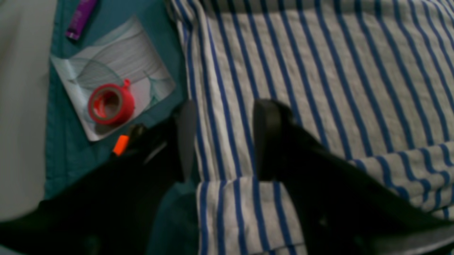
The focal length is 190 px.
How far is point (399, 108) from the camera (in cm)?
17.7
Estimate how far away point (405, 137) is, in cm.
17.1
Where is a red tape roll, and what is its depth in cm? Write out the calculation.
Pixel: (111, 102)
Opposite edges: (88, 109), (133, 99)
Size in pixels = √((133 − 88)² + (109 − 99)²) = 46 px
Actual size ≈ 5.1 cm
Depth = focal length × actual size / size in pixels = 190 × 5.1 / 46 = 21.1 cm
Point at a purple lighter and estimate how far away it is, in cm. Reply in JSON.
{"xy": [78, 24], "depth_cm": 24.5}
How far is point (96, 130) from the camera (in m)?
0.225
